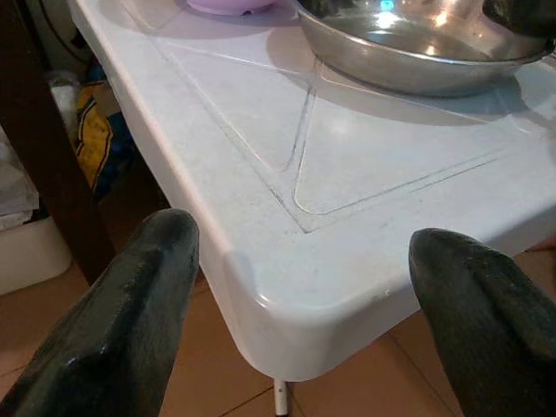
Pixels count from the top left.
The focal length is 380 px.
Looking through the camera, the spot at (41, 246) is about 32.6 inches away.
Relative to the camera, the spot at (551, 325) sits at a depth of 2.4 inches.
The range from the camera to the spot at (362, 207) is 6.1 inches.
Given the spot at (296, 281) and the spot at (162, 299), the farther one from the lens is the spot at (296, 281).
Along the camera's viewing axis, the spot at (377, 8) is 11.4 inches out.
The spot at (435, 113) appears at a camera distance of 8.3 inches.
